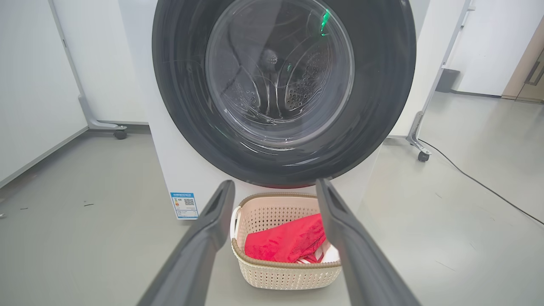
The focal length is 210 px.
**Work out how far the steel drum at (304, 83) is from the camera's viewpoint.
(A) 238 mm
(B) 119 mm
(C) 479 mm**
C

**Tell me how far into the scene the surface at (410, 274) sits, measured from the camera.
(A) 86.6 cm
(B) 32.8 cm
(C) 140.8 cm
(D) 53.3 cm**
D

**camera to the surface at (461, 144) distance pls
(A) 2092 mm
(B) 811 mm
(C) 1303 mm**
C

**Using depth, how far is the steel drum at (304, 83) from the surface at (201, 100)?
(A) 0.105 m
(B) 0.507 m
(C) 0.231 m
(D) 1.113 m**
C

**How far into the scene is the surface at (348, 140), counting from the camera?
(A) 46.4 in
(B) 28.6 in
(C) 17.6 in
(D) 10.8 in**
C

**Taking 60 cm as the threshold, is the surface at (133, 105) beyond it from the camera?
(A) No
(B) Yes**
B

